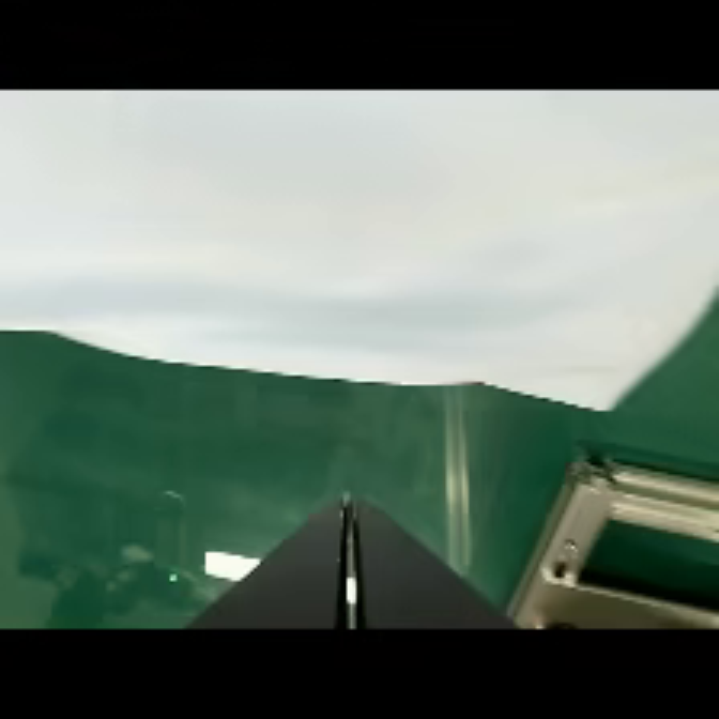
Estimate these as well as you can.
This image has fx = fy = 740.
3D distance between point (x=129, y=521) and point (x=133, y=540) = 1.8 cm
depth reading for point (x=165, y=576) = 51.1 cm
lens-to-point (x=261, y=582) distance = 14.3 cm
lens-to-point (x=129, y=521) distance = 48.7 cm
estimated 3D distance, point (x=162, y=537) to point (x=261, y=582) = 36.6 cm
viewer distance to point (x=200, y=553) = 49.6 cm
